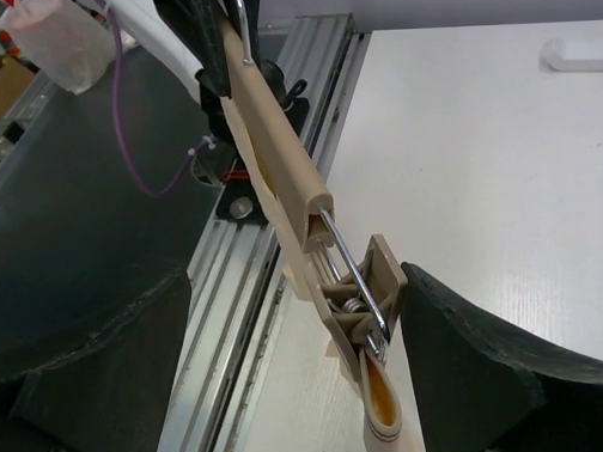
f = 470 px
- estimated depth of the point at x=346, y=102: 62.9 centimetres
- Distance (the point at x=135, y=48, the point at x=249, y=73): 70.6 centimetres
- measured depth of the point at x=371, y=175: 55.0 centimetres
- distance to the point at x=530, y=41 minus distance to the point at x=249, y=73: 36.3 centimetres
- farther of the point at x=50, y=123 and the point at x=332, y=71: the point at x=50, y=123
